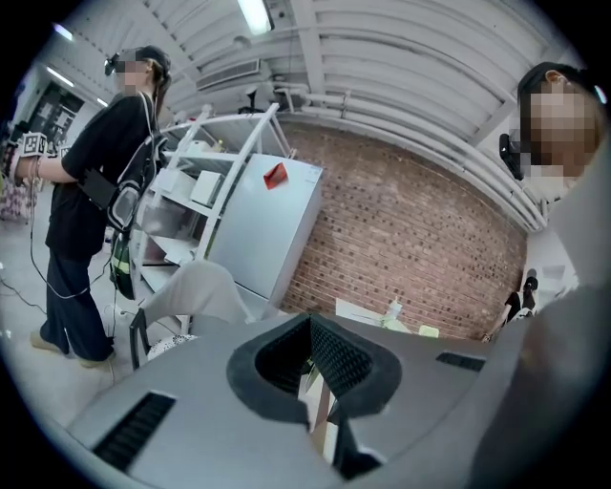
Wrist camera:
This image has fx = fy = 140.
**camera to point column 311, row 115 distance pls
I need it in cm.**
roughly 136.4 centimeters

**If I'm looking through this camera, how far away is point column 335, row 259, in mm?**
roughly 1376 millimeters

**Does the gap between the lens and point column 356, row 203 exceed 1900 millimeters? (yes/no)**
no

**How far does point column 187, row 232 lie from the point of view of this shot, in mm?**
roughly 1613 millimeters

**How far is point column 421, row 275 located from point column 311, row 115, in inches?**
roughly 84.2 inches

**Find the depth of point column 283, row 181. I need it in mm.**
roughly 846 millimeters

